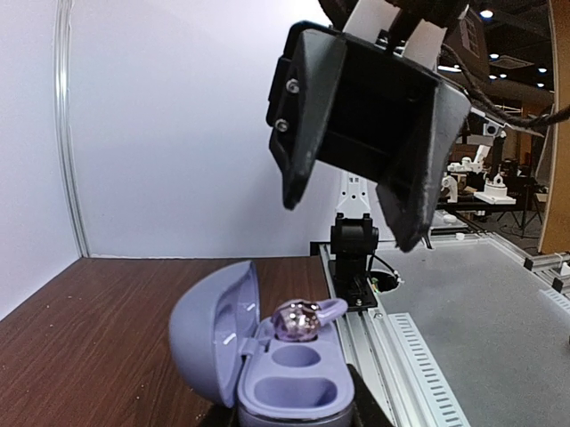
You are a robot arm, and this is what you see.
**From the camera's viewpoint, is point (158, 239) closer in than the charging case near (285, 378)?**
no

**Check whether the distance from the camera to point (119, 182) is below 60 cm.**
no

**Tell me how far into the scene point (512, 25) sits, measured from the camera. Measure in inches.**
121.5

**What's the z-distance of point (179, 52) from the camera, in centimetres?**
64.4

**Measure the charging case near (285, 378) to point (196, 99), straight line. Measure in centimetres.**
75.0

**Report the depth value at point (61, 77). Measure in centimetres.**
62.1

